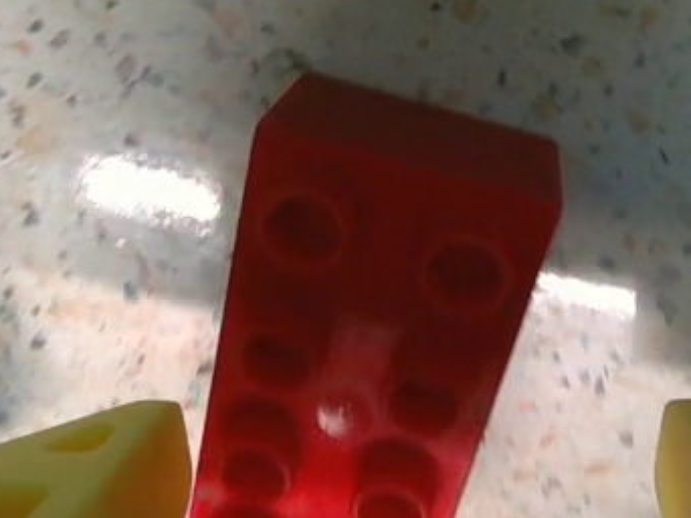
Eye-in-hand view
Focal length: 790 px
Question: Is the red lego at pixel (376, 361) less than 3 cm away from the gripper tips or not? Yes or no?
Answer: yes

